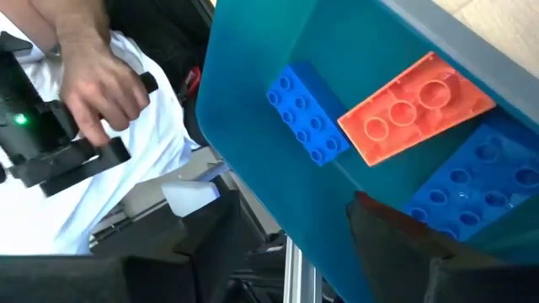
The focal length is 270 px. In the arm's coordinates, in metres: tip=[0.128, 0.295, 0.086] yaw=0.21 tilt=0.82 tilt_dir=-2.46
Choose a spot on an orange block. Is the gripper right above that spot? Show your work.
Orange block: pixel (414, 108)
Spot straight below the gripper: (377, 129)
Gap right in the picture ≈ 0.013 m
Gap up in the picture ≈ 0.018 m
Picture right, in the arm's axes = (cos(yaw), sin(yaw)) = (cos(0.21), sin(0.21)) = (0.978, 0.208)
Picture up, in the arm's axes = (-sin(yaw), cos(yaw)) = (-0.208, 0.978)
Move = gap right * picture right + gap up * picture up = 0.013 * (0.978, 0.208) + 0.018 * (-0.208, 0.978) = (0.009, 0.020) m
Goal = tip + move = (0.128, 0.295) + (0.009, 0.020) = (0.137, 0.315) m
Distance to move = sqrt(0.009^2 + 0.020^2) = 0.022 m
Lined up (within 0.02 m)? 0.022 >= 0.02, so no
